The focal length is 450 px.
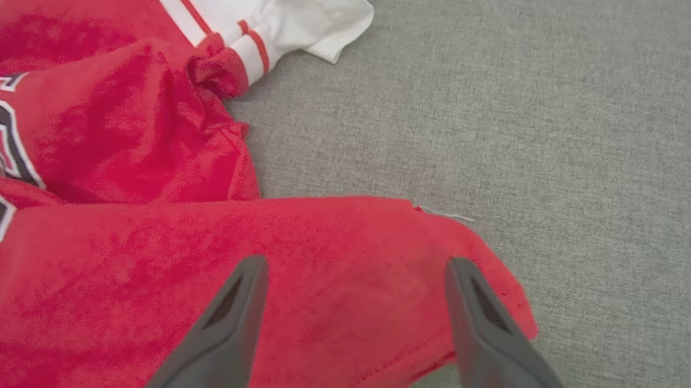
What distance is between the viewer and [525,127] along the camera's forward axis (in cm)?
20.1

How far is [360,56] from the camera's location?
22.6cm

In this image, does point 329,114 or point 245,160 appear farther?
point 329,114

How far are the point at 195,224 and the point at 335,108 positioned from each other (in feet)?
0.302

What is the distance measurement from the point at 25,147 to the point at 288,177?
0.108 meters

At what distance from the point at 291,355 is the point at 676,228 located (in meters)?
0.159

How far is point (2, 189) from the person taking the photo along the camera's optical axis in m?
0.175

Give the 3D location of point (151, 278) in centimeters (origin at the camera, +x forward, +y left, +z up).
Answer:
(14.8, 6.3, -2.8)

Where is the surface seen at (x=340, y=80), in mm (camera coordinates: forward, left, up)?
(220, 2, 55)

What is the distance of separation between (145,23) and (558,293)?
216 millimetres

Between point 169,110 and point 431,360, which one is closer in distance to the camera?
point 431,360

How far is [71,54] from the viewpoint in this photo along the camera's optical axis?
0.715 ft

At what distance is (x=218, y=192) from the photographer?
186mm

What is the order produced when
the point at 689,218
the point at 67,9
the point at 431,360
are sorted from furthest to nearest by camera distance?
the point at 67,9 → the point at 689,218 → the point at 431,360

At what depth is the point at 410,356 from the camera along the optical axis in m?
0.137

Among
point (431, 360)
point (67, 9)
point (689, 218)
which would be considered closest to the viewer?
point (431, 360)

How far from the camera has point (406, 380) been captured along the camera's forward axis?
5.59 inches

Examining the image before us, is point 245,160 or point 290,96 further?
point 290,96

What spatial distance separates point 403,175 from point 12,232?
15.3cm

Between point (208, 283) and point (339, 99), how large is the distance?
10.9cm

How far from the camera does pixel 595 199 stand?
18.4 centimetres

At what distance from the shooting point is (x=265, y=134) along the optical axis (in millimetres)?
209

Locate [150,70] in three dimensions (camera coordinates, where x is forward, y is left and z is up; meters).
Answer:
(0.184, 0.079, 0.051)
